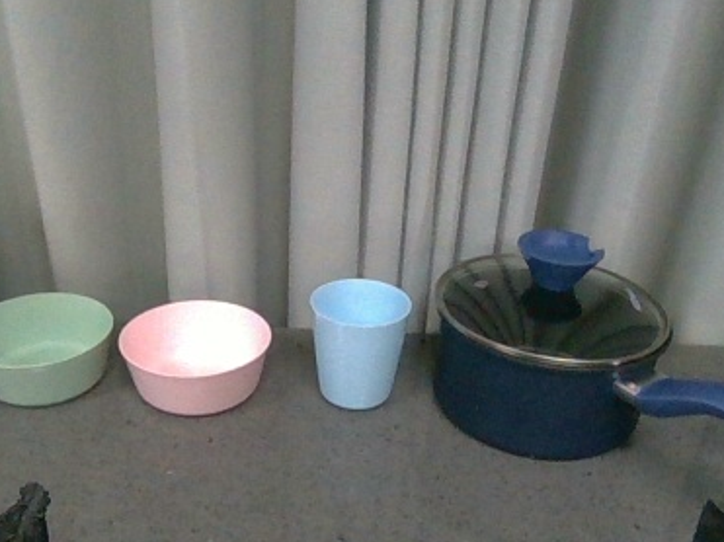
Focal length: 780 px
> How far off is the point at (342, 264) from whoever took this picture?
668 mm
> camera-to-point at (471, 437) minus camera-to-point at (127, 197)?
-98 mm
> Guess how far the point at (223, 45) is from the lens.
583 mm
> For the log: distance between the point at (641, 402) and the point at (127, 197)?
440 mm
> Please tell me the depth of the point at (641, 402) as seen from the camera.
511 mm
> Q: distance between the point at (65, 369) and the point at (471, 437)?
305 mm
